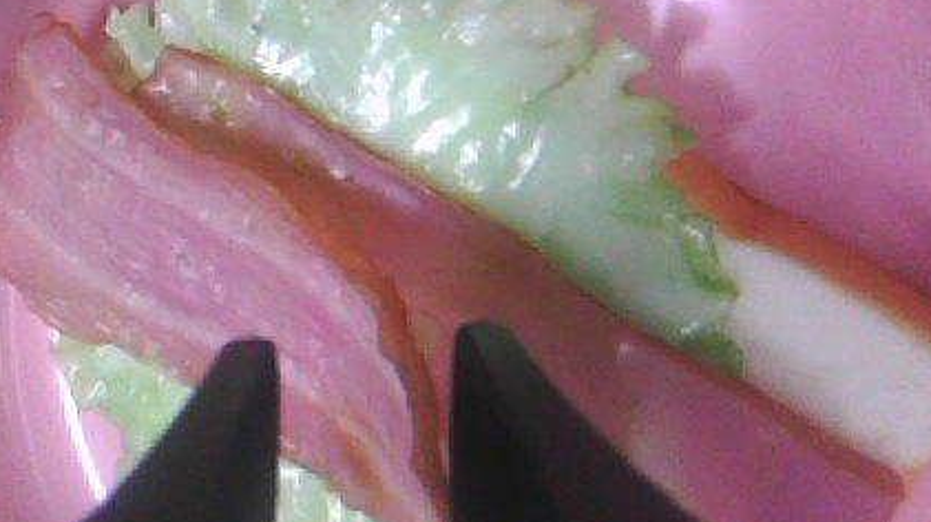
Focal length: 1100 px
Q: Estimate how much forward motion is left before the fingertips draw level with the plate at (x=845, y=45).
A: Around 4.8 centimetres to go.
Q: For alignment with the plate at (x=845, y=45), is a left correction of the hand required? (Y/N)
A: N
